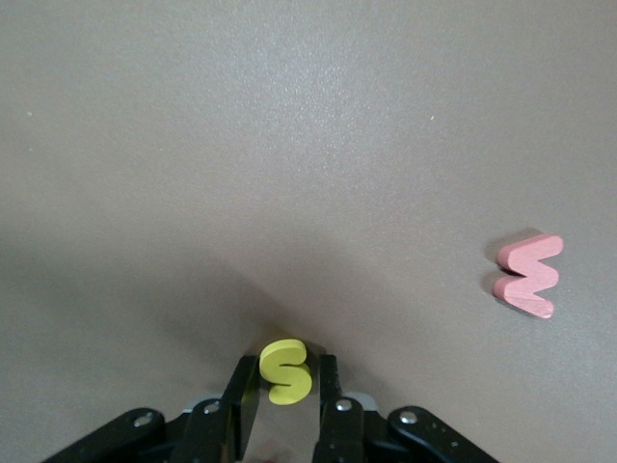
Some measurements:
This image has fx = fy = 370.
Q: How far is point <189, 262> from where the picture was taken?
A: approximately 15.0 cm
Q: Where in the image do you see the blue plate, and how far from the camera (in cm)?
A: I can't find the blue plate in this picture.
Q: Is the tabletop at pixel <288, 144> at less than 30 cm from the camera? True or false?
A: true
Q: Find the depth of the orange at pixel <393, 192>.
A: No orange in view, so I can't say.
